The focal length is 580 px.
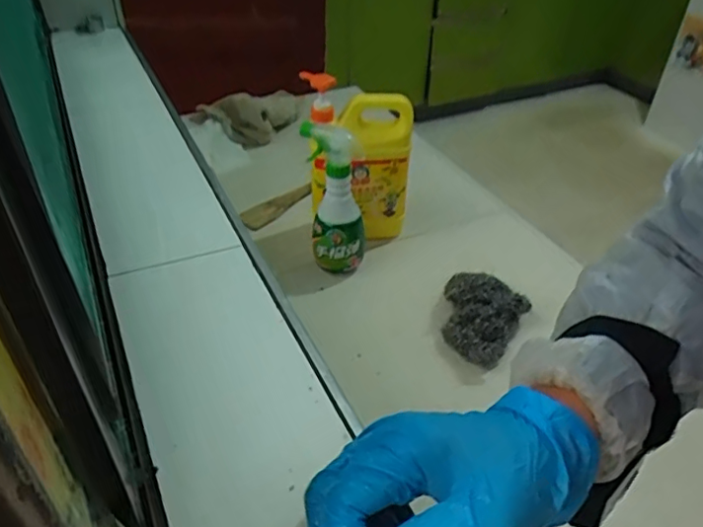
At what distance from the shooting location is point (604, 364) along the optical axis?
0.28m

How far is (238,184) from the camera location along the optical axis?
1.21 metres

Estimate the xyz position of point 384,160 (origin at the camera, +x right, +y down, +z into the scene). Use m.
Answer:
(0.050, -0.156, 0.872)

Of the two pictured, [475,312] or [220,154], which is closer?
[475,312]

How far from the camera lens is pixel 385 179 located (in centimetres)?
89.3

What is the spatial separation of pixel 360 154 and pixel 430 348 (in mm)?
284

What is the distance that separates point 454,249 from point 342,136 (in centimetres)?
33.2

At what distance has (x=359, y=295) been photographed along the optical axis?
3.015ft

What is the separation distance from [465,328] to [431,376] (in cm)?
7.7

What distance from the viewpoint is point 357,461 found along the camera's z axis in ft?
0.80

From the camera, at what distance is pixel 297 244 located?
3.103 feet

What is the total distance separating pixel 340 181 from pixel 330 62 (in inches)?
77.25

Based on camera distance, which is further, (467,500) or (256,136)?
(256,136)

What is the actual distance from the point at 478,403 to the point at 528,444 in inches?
17.96

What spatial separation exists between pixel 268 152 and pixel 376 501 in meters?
1.12

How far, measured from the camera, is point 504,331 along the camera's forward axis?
74.6cm

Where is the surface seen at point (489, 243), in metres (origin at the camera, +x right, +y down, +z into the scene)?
(0.246, -0.036, 1.030)

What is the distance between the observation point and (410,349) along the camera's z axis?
0.76 metres

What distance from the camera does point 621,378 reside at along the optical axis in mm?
275

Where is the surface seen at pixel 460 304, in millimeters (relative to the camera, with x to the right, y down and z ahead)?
(145, 54, 767)

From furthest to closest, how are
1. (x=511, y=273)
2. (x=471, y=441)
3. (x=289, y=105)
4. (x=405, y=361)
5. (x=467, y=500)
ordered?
1. (x=289, y=105)
2. (x=511, y=273)
3. (x=405, y=361)
4. (x=471, y=441)
5. (x=467, y=500)

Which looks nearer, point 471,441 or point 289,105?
point 471,441

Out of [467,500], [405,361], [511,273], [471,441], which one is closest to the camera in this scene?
[467,500]
